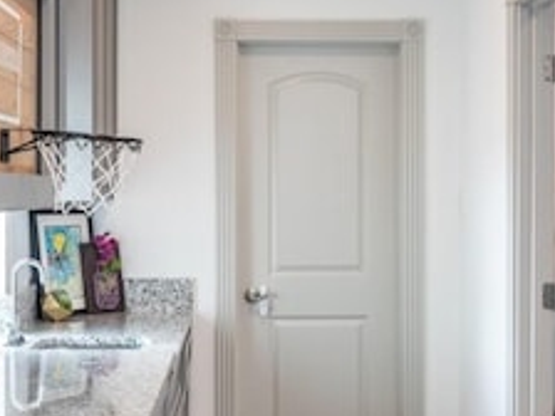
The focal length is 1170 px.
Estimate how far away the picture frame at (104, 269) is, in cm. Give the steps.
Edge pixels: (99, 233), (107, 315)
Physical size: about 33.2 cm
Apparent size = sqrt((107 - 99)^2 + (315 - 233)^2) = 82 px
Depth = focal length * physical size / apparent size = 1170 * 33.2 / 82 = 473.7 cm
